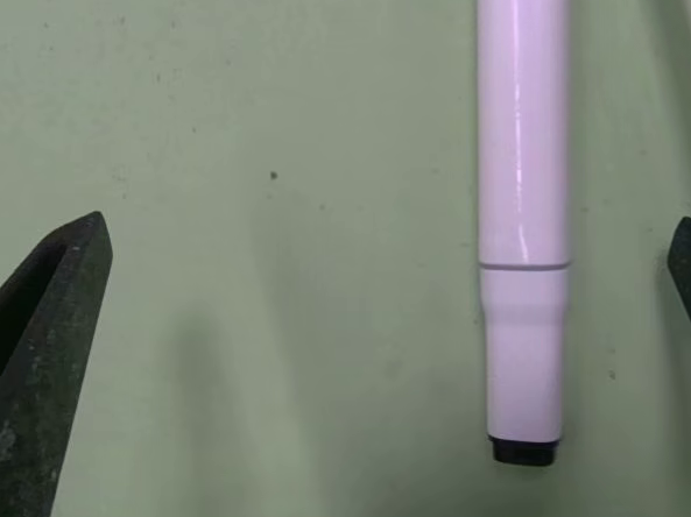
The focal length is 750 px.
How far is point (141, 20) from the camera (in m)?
0.169
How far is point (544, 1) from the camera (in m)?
0.129
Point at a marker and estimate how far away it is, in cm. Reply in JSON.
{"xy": [522, 195], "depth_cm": 13.0}
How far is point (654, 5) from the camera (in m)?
0.131
